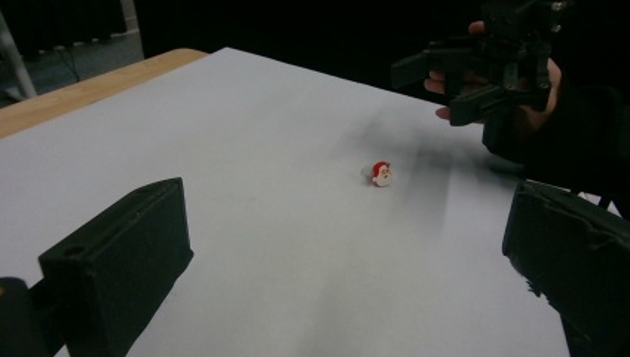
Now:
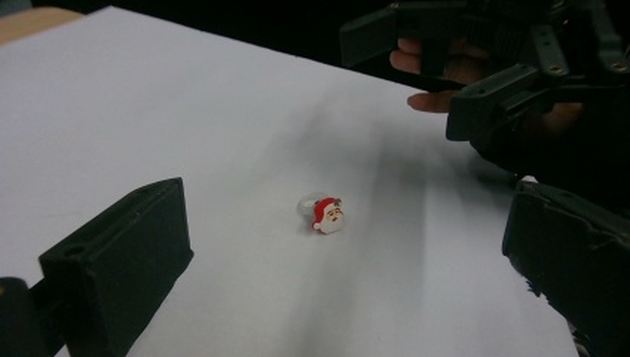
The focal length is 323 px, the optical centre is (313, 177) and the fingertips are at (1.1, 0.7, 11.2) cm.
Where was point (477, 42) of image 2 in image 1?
[480, 73]
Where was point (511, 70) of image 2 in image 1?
[486, 87]
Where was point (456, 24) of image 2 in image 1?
[466, 62]
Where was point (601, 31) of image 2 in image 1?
[539, 67]
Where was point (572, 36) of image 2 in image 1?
[531, 70]
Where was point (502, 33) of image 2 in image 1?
[493, 68]
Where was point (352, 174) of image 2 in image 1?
[397, 161]
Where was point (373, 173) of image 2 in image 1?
[412, 161]
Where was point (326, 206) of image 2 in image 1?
[380, 166]
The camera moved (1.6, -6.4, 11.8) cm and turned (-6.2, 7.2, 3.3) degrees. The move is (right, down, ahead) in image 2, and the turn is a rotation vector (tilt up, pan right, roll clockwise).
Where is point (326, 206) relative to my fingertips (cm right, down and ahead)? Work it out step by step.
Match in image 1: (380, 166)
Lens distortion: small
Corrected for the turn = (380, 166) rotated by (6.2, -7.2, -3.3) degrees = (337, 129)
Disparity in y = 129 - 206 = -77 px
Pixels from centre = 129 - 177 = -48 px
Depth = (focal length * move down - pixels from centre * move ahead) / disparity = (323 * (-6.4) - (-48) * 11.8) / (-77) = (-2067.2 - (-566.4)) / (-77) = -1500.8 / (-77) = 19.5 cm
Right of the camera = (x - centre x) * depth / focal length = (326 - 313) * 19.5 / 323 = 0.8 cm
Down from the camera = (y - centre y) * depth / focal length = (206 - 177) * 19.5 / 323 = 1.8 cm
Offset = (right, down, depth) - fingertips = (0.8, 1.8, 19.5) - (1.1, 0.7, 11.2) = (-0.3, 1.1, 8.3) cm
Between the fingers? no
